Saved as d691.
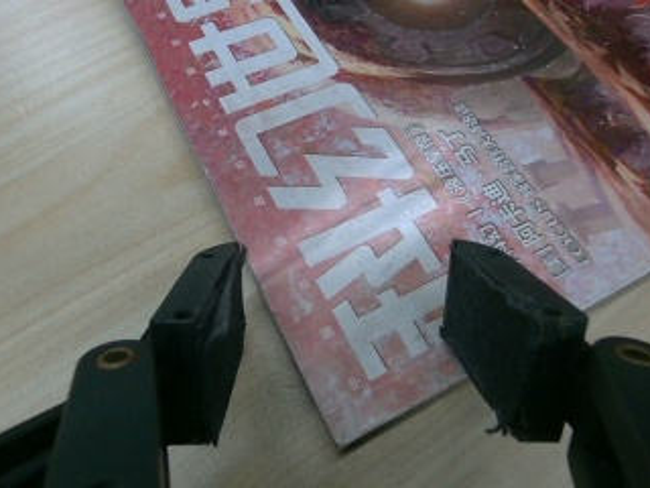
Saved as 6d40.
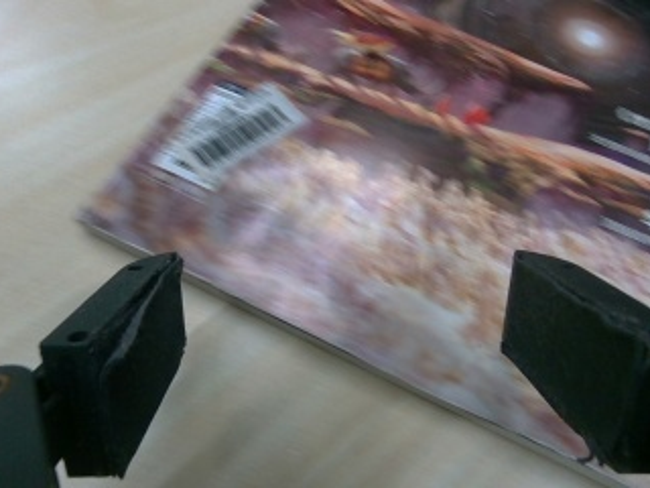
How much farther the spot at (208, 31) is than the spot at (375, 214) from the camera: 25 millimetres.
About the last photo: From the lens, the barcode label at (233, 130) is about 144 millimetres away.
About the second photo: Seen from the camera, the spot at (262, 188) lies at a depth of 138 millimetres.
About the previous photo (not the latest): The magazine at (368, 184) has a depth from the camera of 132 millimetres.
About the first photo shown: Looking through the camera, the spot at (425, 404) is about 108 millimetres away.
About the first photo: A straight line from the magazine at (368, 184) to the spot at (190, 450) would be 85 millimetres long.
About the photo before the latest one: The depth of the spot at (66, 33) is 158 millimetres.
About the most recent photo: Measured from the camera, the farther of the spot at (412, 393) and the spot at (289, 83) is the spot at (289, 83).
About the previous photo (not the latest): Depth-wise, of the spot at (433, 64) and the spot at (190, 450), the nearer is the spot at (190, 450).
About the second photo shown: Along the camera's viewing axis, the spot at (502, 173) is 145 millimetres out.
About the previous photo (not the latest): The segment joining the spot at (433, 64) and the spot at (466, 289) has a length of 95 millimetres.
